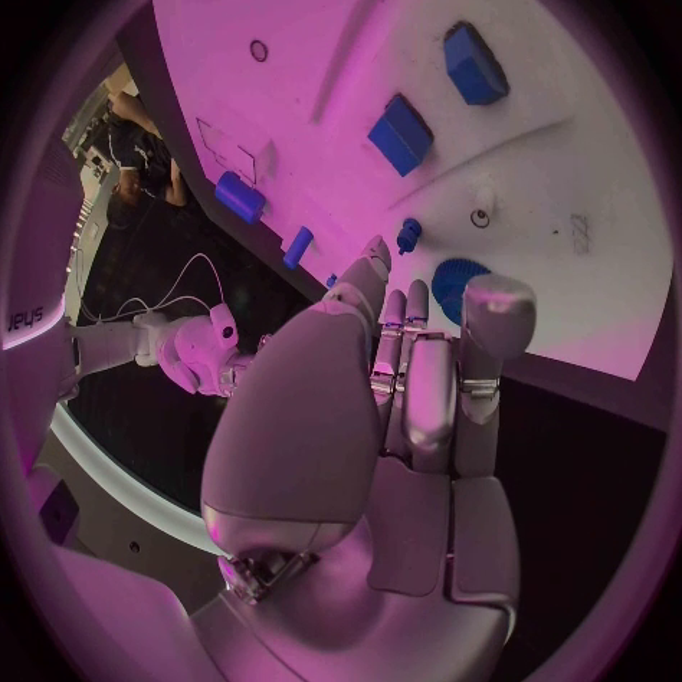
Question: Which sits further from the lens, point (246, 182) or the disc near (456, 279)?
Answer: point (246, 182)

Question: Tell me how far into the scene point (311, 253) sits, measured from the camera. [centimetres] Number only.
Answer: 26.7

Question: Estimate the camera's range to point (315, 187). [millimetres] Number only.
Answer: 147

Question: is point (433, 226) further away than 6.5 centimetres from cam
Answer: Yes.

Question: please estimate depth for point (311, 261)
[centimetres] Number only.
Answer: 28.5

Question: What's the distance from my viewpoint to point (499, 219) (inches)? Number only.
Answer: 3.0

